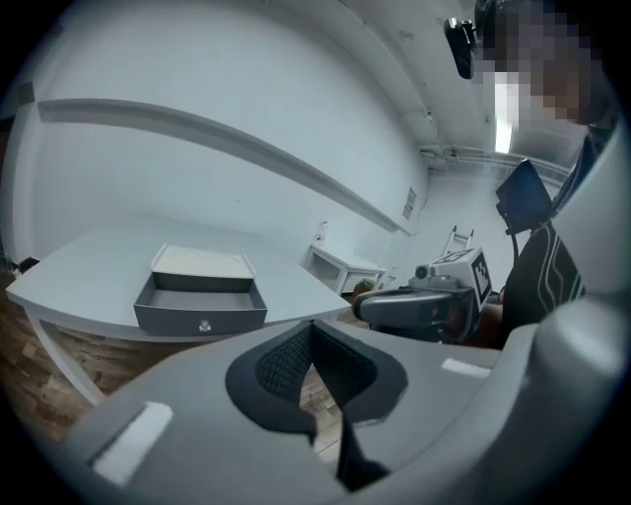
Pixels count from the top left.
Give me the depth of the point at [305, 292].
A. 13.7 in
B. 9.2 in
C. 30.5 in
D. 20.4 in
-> D
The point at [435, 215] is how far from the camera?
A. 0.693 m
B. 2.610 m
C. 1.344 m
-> B
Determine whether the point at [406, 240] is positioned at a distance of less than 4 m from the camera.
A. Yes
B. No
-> A
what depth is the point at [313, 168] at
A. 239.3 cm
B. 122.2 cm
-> B
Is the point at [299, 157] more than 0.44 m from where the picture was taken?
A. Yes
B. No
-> A
